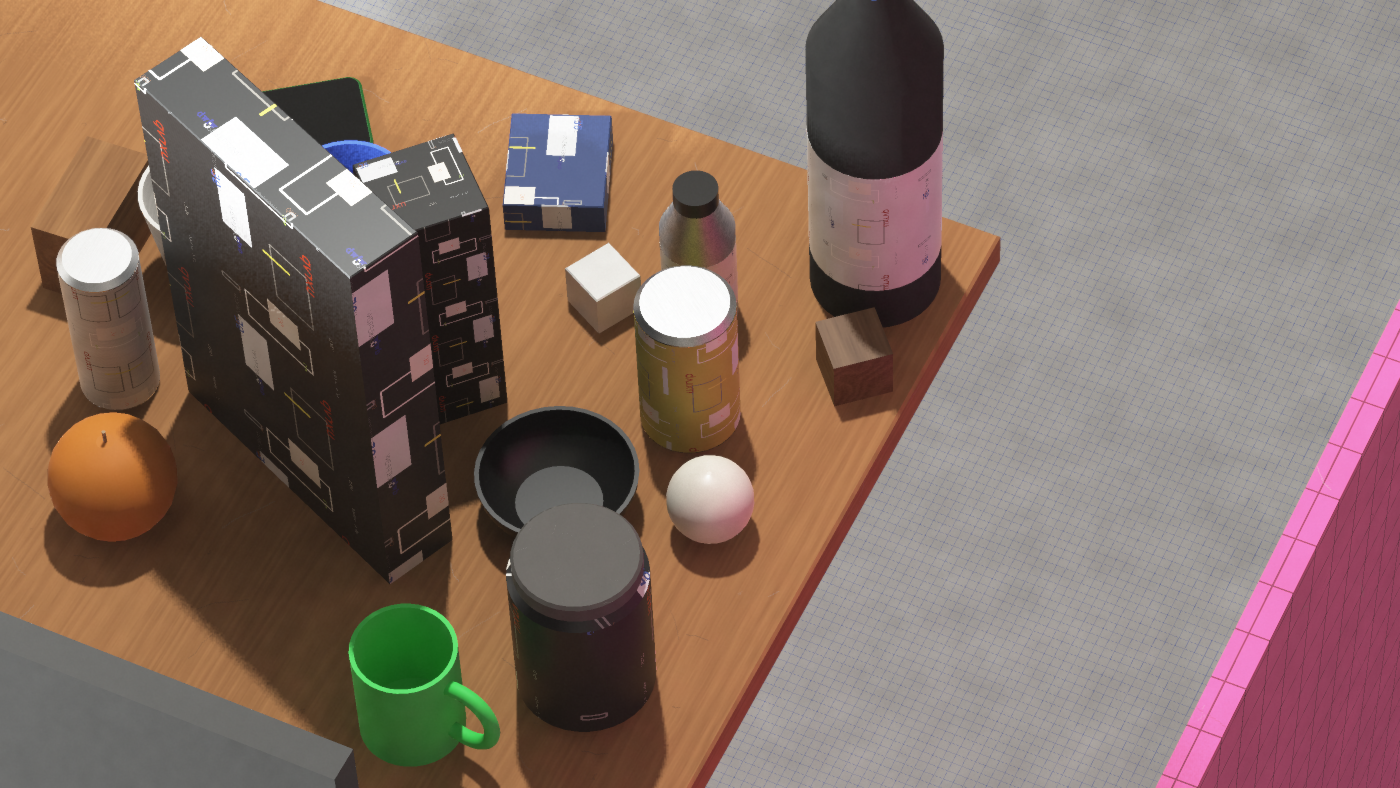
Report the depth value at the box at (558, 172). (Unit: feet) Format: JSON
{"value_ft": 12}
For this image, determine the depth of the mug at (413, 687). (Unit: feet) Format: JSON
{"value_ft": 11}
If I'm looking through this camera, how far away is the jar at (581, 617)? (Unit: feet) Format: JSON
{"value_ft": 11}
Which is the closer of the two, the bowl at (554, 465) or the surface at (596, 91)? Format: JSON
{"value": "bowl at (554, 465)"}
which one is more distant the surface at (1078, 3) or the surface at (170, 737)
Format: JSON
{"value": "surface at (1078, 3)"}
